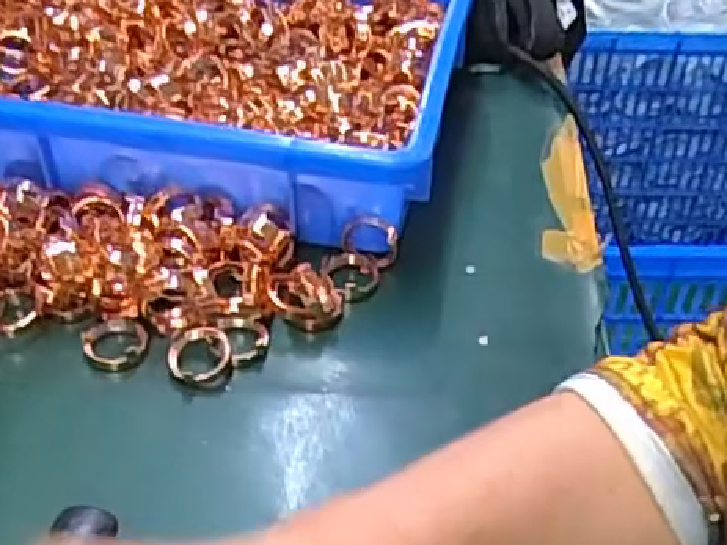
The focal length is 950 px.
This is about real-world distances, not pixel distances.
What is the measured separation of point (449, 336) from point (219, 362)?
0.106 meters

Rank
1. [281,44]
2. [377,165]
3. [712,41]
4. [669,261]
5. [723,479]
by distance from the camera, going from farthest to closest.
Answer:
1. [712,41]
2. [669,261]
3. [281,44]
4. [377,165]
5. [723,479]

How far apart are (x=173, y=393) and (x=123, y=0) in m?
0.275

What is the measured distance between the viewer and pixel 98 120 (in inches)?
17.35

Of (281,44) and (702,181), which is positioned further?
(702,181)

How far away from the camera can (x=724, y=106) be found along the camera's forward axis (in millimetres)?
1484

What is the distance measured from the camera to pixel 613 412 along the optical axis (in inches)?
12.56

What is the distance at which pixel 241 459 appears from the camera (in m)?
0.375

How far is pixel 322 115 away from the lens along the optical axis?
517mm

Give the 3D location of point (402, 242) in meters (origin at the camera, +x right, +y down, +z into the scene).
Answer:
(0.019, -0.014, 0.475)

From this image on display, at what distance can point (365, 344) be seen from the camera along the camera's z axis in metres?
0.427

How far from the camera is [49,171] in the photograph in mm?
475

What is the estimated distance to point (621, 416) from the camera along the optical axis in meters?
0.317

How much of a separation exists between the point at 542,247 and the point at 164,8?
0.280m

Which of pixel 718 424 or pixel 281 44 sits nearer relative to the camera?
pixel 718 424

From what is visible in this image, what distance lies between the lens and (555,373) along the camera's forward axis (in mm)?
423

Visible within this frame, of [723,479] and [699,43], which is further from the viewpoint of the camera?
[699,43]

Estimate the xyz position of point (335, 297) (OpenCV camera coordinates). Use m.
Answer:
(-0.013, 0.012, 0.444)

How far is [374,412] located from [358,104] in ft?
0.651

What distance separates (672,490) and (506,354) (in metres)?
0.136

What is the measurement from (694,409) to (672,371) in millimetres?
20

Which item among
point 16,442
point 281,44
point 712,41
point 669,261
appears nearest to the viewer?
point 16,442

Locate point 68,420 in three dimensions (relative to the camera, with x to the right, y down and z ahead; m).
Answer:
(-0.121, 0.061, 0.386)
